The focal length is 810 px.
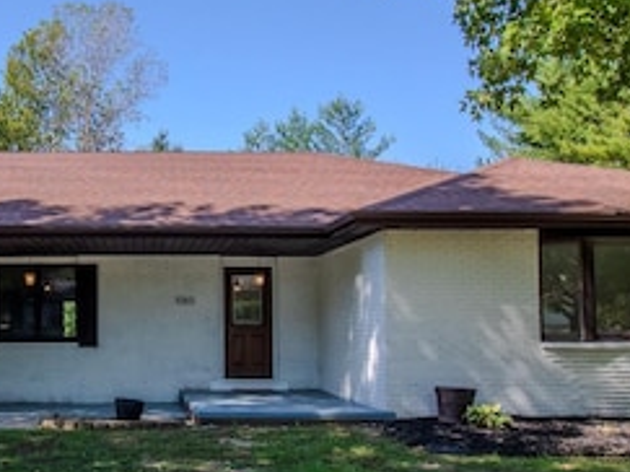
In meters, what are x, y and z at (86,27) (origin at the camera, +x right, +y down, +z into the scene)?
(-9.09, -8.27, 31.59)

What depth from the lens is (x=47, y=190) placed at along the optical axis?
43.2 ft

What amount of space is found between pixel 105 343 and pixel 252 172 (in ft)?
14.8

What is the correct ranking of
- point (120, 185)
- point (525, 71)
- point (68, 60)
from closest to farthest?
point (525, 71)
point (120, 185)
point (68, 60)

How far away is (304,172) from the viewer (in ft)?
51.1

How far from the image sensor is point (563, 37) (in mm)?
7737

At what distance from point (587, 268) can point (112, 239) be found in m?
6.44

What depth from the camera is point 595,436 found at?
393 inches

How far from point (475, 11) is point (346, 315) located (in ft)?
15.4

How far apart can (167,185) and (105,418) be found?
15.8 feet

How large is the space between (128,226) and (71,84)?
71.3 feet

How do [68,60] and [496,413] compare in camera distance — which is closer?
[496,413]

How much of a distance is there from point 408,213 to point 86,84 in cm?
2365

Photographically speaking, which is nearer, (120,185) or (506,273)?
(506,273)

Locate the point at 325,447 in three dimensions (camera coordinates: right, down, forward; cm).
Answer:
(8, 222, 852)

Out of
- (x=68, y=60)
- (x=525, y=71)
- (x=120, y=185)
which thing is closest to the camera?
(x=525, y=71)

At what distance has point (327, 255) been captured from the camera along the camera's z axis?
13.8 m

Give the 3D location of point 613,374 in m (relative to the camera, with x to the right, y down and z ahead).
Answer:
(3.75, 1.87, 11.62)

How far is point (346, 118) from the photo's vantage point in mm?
48150

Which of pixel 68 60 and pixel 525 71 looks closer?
pixel 525 71

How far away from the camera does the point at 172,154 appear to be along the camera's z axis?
16400 mm

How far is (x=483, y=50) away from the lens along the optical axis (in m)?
10.7

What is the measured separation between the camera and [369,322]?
11.5 metres
